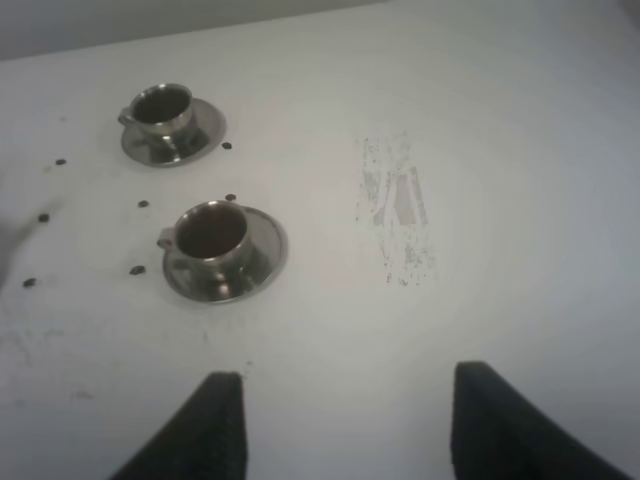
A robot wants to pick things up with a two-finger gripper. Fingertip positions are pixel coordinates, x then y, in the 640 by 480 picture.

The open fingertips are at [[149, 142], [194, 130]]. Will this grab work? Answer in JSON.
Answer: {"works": false, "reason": "too_narrow"}

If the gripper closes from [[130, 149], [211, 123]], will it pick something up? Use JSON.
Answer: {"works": true}

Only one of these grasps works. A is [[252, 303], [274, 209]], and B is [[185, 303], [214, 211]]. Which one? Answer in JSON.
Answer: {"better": "B", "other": "slips"}

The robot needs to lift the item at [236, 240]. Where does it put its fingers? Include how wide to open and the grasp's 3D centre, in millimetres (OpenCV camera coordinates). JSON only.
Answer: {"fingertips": [[163, 279], [270, 234]], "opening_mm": 86, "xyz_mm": [-76, 10, 454]}

